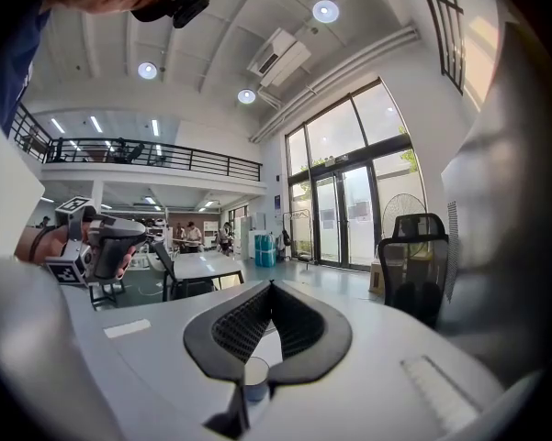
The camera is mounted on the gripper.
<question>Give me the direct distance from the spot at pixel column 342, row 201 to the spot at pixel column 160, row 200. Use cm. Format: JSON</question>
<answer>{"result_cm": 660}</answer>
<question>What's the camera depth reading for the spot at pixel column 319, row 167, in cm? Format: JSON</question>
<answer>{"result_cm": 351}</answer>
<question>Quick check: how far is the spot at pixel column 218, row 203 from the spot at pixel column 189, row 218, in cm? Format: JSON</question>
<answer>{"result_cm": 173}</answer>
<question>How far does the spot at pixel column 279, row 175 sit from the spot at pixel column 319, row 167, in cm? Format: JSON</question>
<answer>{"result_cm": 141}</answer>
